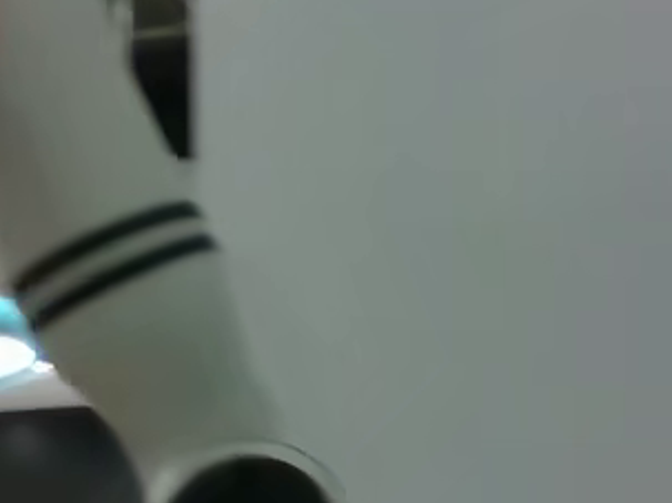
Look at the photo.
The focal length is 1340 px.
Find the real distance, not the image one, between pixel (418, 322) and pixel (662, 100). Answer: The estimated distance from pixel (662, 100) to pixel (418, 322) is 7.3 inches.
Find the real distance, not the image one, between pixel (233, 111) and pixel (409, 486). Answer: The estimated distance from pixel (409, 486) to pixel (233, 111) is 10.0 inches.
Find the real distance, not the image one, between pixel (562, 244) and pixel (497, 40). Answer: The estimated distance from pixel (497, 40) to pixel (562, 244) is 5.1 inches.
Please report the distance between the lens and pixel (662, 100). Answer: The z-distance from the camera to pixel (662, 100) is 29.6 inches.
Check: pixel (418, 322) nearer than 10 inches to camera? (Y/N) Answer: N
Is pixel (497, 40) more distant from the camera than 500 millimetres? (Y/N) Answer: Y
